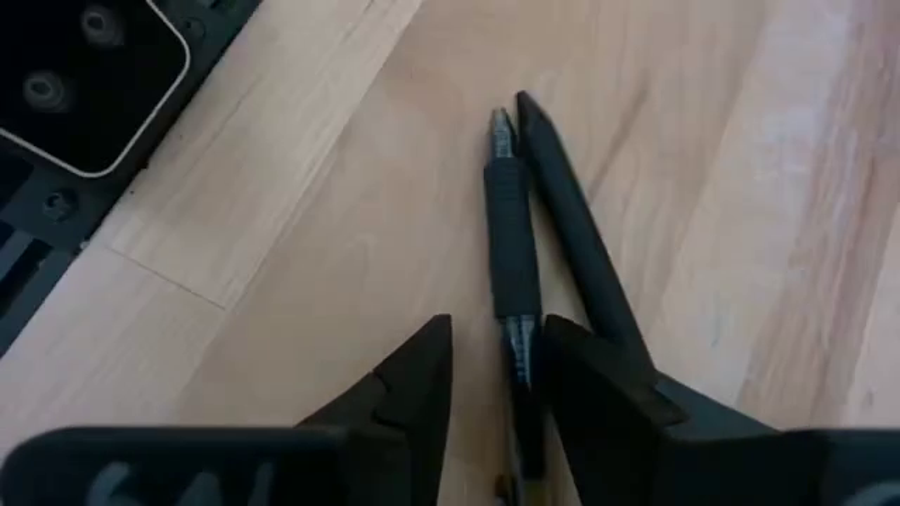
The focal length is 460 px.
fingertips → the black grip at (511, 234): 4.1 cm
